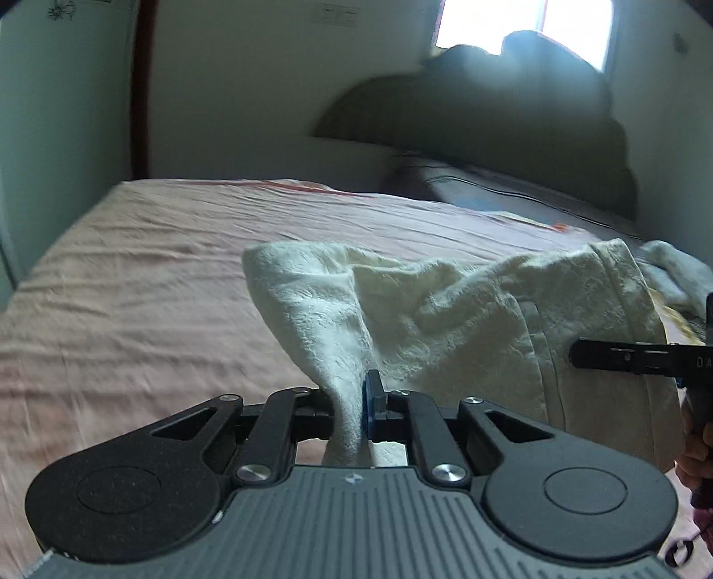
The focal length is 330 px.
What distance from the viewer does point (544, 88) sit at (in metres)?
1.154

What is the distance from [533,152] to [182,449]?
176.1 cm

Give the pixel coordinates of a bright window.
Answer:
(526,26)

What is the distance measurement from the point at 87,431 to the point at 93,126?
3.655 feet

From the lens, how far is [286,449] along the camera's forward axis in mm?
72

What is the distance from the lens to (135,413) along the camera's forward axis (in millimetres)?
211

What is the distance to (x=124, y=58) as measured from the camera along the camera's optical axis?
0.778 metres

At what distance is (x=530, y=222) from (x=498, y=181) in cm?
56.6

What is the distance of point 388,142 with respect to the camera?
1279mm

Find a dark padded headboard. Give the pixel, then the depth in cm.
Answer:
[490,120], 124.7 cm

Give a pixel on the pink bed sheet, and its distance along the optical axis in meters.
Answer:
[156, 276], 0.338 meters

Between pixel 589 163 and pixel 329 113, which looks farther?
pixel 589 163

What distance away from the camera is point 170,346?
27.2cm

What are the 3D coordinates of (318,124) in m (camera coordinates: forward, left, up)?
(1.210, 0.135, 0.707)

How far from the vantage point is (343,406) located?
0.362ft

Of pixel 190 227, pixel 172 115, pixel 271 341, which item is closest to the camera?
pixel 271 341

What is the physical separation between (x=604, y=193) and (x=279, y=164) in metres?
1.857

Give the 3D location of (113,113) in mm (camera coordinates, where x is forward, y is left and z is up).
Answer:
(856, 889, 696)

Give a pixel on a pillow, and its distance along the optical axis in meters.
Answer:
(490, 187), 1.116 meters

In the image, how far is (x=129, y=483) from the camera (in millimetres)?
49

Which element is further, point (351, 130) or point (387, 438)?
point (351, 130)
